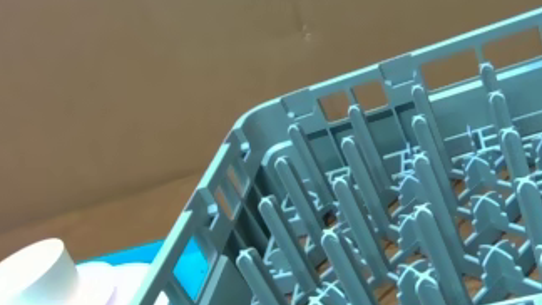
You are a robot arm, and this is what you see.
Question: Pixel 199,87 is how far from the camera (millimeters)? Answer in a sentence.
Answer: From where the picture was taken, pixel 199,87 is about 659 mm away.

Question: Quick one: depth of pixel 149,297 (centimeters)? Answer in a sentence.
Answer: Pixel 149,297 sits 31.2 cm from the camera.

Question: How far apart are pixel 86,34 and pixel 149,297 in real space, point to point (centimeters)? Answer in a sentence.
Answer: Between pixel 86,34 and pixel 149,297, the distance is 44.1 cm.

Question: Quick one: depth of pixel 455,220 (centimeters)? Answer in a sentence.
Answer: Along the camera's viewing axis, pixel 455,220 is 38.3 cm out.

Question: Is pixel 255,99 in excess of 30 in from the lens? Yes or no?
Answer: No.

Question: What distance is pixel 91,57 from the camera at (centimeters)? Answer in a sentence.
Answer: The range from the camera to pixel 91,57 is 67.8 cm.

